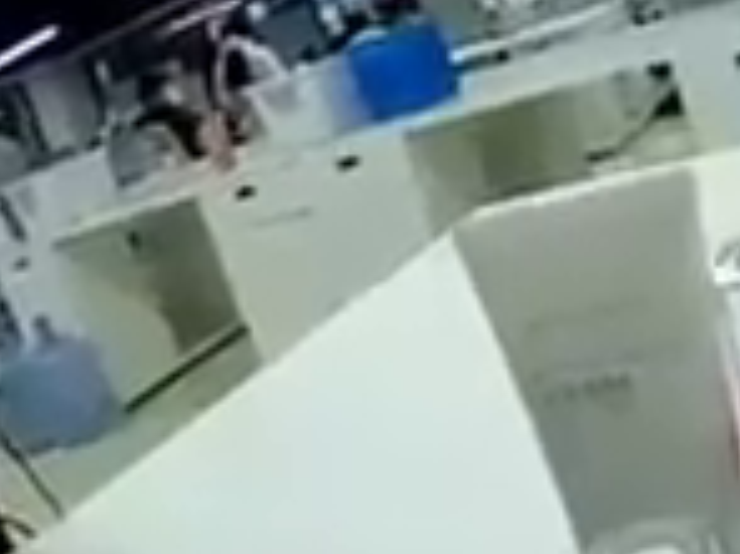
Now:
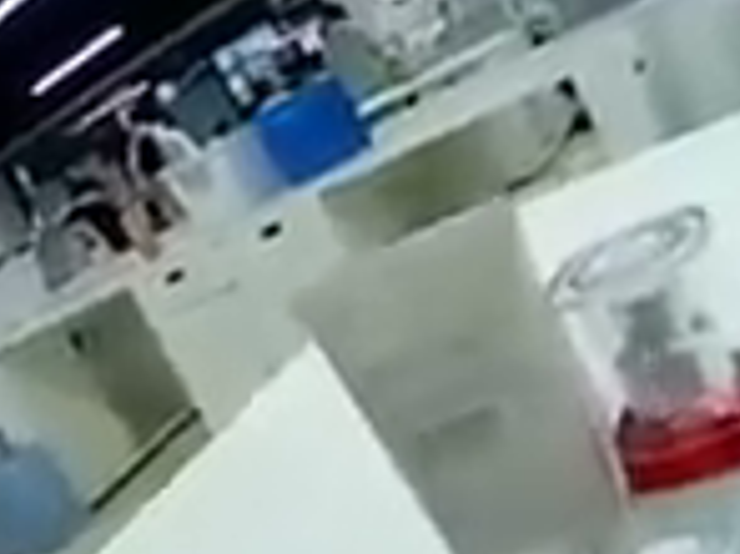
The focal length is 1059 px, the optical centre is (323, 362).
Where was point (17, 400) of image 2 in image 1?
[69, 291]
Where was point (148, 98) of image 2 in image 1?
[240, 13]
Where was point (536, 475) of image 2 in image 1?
[664, 447]
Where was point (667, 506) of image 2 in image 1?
out of view
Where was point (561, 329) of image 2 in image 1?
[716, 308]
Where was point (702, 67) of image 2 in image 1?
out of view
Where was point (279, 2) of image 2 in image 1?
out of view
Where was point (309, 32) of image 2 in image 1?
out of view
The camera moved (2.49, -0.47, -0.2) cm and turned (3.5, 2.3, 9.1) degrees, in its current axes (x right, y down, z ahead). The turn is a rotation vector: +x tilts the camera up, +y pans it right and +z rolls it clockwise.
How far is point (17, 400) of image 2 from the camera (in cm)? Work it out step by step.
Match in image 1: (69, 291)
Lens distortion: too large to triangulate
Estimated depth ≈ 380.9 cm
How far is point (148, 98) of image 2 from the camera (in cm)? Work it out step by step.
Match in image 1: (240, 13)
Lens distortion: too large to triangulate
Estimated depth ≈ 518.4 cm
